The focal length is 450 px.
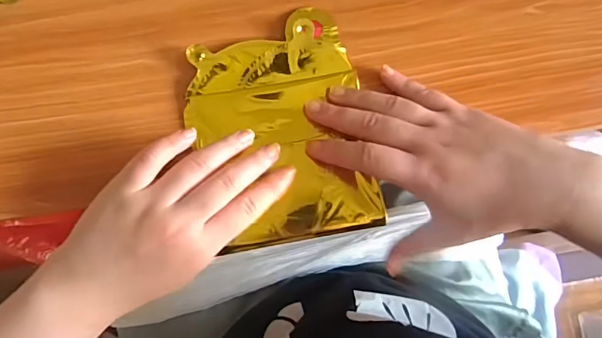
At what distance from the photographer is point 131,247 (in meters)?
0.278

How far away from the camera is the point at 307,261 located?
518 millimetres

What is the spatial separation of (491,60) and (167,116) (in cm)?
25.0

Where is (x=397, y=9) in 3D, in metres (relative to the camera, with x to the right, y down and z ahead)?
(0.075, -0.125, 0.345)

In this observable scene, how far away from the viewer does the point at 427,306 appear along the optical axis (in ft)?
1.579

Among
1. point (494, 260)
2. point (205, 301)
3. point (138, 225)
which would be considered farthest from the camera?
point (494, 260)

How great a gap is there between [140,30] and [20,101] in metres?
0.098

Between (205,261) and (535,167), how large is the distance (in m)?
0.217

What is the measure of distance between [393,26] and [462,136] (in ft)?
0.346

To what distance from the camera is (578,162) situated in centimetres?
28.2

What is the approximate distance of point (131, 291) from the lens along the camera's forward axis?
0.952ft

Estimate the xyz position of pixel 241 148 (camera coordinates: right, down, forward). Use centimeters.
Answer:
(-4.1, -1.4, 30.9)

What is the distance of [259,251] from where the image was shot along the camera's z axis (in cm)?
51.9

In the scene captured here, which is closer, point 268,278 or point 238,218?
point 238,218

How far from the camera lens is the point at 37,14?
32.1cm

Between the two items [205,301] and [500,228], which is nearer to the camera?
[500,228]

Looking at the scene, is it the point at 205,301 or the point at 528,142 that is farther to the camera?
the point at 205,301

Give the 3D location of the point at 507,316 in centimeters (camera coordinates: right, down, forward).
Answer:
(23.4, 16.7, 52.2)

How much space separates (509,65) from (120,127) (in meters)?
0.297

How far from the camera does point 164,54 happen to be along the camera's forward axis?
0.328m

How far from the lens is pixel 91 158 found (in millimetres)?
316

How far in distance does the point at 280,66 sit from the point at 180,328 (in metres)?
0.335

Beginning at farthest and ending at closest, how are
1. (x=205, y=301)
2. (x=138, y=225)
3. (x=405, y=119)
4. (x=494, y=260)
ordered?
(x=494, y=260)
(x=205, y=301)
(x=405, y=119)
(x=138, y=225)
